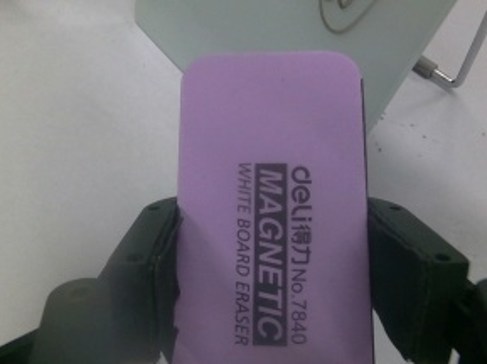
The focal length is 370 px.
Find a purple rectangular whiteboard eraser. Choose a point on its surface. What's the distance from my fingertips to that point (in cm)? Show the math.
Where the fingertips would meet: pixel (266, 223), depth ≈ 11.2 cm
Purple rectangular whiteboard eraser: pixel (275, 342), depth ≈ 7.9 cm
Forward = object depth − fingertip depth = 7.9 − 11.2 = -3.3 cm
Right of the fingertips ≈ -0.1 cm
Down from the fingertips ≈ 2.4 cm
Distance = √(forward² + right² + down²) = √((-3.3)² + (-0.1)² + 2.4²) = 4.1 cm
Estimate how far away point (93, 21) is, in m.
0.288
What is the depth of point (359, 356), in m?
0.078
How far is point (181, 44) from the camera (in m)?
0.245
